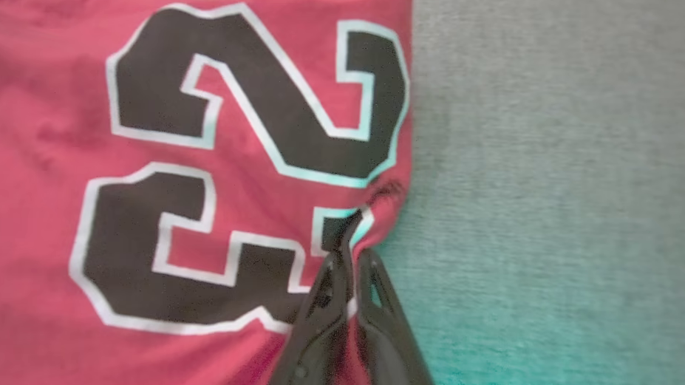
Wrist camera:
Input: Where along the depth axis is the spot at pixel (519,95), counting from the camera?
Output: 12.4 centimeters.
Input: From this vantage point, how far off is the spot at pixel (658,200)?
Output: 10.3 centimeters.
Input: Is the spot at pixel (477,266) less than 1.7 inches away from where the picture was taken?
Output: No.
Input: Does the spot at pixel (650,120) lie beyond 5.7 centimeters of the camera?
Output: Yes.
